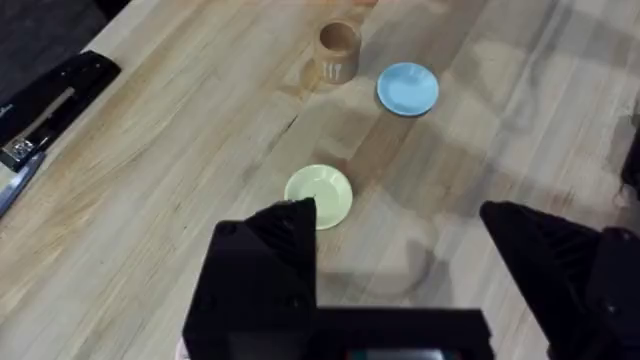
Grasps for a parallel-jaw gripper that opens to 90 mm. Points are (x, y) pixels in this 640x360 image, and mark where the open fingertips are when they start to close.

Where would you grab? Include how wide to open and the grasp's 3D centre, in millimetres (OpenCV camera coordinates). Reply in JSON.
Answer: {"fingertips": [[306, 51], [367, 54]], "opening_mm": 79, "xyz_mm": [26, -169, 470]}

